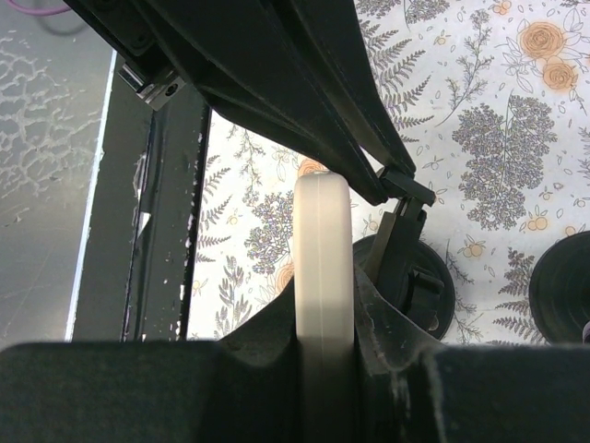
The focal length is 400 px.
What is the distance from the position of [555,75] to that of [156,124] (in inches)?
16.14

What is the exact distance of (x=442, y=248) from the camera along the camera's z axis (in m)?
0.344

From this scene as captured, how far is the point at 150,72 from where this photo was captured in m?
0.145

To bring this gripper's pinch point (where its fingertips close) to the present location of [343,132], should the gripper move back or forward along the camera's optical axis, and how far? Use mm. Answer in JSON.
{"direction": "back", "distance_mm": 20}

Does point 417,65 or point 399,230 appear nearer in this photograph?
point 399,230

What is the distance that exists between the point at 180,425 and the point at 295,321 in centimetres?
6.1

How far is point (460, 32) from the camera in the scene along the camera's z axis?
15.01 inches

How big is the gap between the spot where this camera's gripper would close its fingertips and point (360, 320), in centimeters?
5.8

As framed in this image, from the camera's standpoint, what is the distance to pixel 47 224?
469 millimetres

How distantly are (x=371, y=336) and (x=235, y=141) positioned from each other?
1.215ft

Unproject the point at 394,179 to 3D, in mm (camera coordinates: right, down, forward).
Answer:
(37, -16, 146)

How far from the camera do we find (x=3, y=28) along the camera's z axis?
1.836ft

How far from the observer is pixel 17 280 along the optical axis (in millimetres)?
463

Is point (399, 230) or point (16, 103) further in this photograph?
point (16, 103)

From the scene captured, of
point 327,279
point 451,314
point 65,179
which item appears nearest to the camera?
point 327,279

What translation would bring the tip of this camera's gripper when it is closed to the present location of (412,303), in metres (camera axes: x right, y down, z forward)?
(0.033, 0.013, 0.007)

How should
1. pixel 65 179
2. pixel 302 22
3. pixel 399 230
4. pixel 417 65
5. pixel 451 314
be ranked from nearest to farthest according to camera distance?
pixel 302 22 → pixel 399 230 → pixel 451 314 → pixel 417 65 → pixel 65 179

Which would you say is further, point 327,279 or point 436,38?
point 436,38

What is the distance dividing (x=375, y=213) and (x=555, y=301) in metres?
0.166

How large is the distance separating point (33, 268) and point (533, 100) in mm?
541

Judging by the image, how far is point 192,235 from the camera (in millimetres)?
419

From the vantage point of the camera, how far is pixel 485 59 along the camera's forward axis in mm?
368

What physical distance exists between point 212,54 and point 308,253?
53 mm

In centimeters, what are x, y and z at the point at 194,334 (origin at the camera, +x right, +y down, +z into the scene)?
(-9.5, 10.9, 39.4)

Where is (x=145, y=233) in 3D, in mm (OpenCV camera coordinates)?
(-154, 12, 432)

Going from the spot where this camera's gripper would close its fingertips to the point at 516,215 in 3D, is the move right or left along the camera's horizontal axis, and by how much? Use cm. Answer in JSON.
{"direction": "right", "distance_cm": 18.0}

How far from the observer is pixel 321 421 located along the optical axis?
0.081 m
